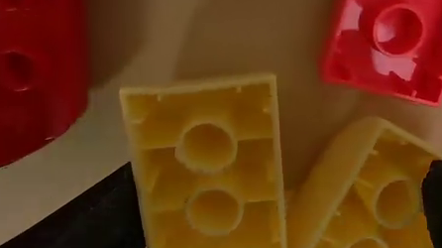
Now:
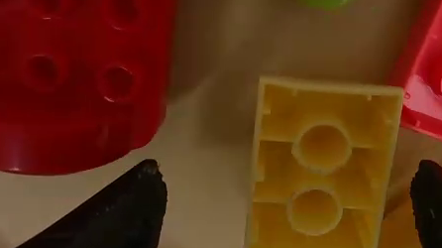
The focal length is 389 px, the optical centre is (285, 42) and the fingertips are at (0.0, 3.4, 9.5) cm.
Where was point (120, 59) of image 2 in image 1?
[16, 43]
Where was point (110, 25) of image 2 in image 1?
out of view
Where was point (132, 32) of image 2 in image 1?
[25, 12]
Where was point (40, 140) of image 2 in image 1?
out of view
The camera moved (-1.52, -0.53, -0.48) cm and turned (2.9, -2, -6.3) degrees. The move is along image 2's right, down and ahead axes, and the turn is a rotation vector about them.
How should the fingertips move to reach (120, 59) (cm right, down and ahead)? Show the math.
Same point in image 1: (16, 43)
Lens distortion: small
With the camera's turn undone = (16, 43) rotated by (-2.9, 2, 6.3) degrees = (36, 34)
Shift in x = 36 - 120 = -84 px
Pixels from centre = 36 - 285 = -249 px
Depth = (focal length * move right - pixels from centre * move ahead) / shift = (389 * (-1.52) - (-249) * (-0.48)) / (-84) = (-591.28 - 119.52) / (-84) = -710.8 / (-84) = 8.5 cm
Right of the camera = (x - centre x) * depth / focal length = (120 - 285) * 8.5 / 389 = -3.6 cm
Down from the camera = (y - centre y) * depth / focal length = (59 - 42) * 8.5 / 389 = 0.4 cm
From the fingertips = (right, down, depth) - fingertips = (-3.6, 0.4, 8.5) - (0.0, 3.4, 9.5) = (-3.6, -3.0, -1.0) cm
Between the fingers? no
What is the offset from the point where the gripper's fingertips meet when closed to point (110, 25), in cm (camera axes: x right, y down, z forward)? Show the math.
Same point in image 1: out of view, so can't triangulate
Depth ≈ 8.1 cm
Right of the camera = (x - centre x) * depth / focal length = (110 - 285) * 8.1 / 389 = -3.6 cm
Down from the camera = (y - centre y) * depth / focal length = (25 - 42) * 8.1 / 389 = -0.4 cm
From the fingertips = (right, down, depth) - fingertips = (-3.6, -0.4, 8.1) - (0.0, 3.4, 9.5) = (-3.6, -3.8, -1.4) cm
Between the fingers? no
